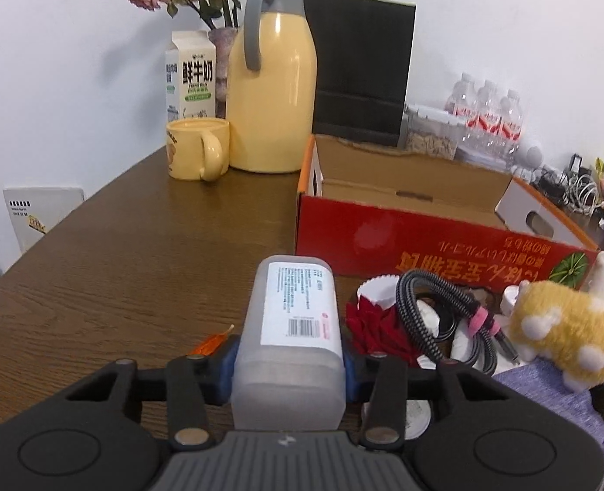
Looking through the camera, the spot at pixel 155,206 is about 363 millimeters away.
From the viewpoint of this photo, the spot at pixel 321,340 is 112 millimeters away.
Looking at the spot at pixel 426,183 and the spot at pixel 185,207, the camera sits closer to the spot at pixel 185,207.
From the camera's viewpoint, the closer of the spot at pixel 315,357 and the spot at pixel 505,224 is the spot at pixel 315,357.
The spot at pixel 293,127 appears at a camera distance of 460 millimeters.
